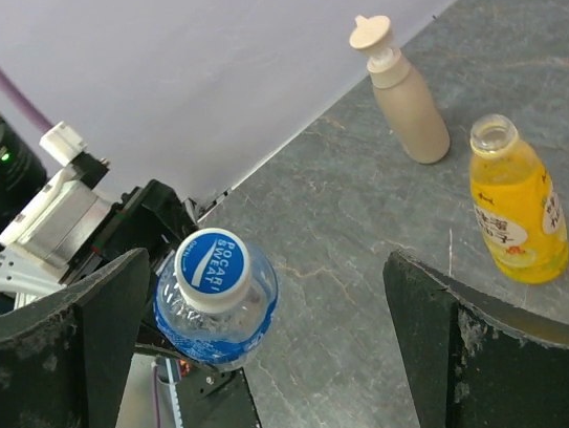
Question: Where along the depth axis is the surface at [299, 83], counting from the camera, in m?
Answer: 0.784 m

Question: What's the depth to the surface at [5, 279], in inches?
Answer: 19.6 in

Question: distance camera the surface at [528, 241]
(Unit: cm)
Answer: 35.9 cm

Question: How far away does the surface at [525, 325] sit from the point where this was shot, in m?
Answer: 0.082 m

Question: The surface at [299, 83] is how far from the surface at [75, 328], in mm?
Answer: 748 mm

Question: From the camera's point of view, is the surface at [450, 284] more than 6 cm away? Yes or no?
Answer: Yes

